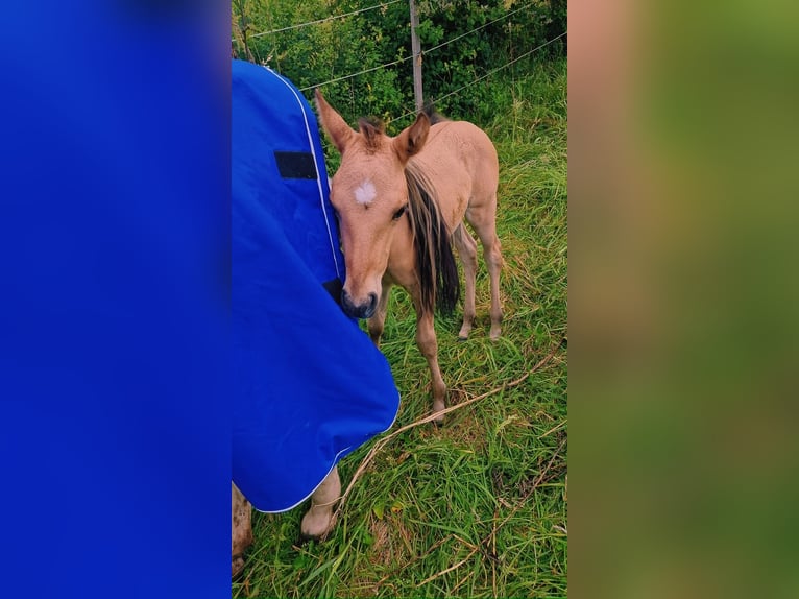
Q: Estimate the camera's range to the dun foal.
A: 1.78 meters.
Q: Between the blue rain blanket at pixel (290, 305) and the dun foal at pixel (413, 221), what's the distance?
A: 0.61 meters.
